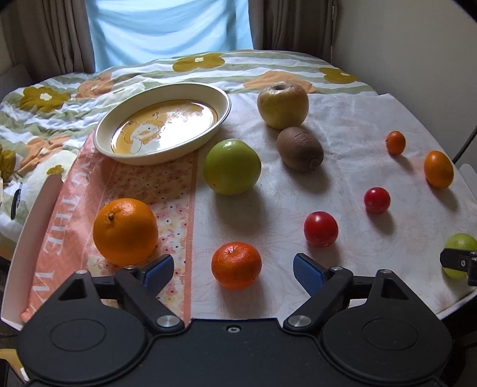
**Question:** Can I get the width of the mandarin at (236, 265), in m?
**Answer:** To fit around the mandarin at (236, 265), the fingers should spread 0.039 metres.

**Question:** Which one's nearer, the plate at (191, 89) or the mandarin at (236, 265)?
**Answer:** Of the plate at (191, 89) and the mandarin at (236, 265), the shallower in depth is the mandarin.

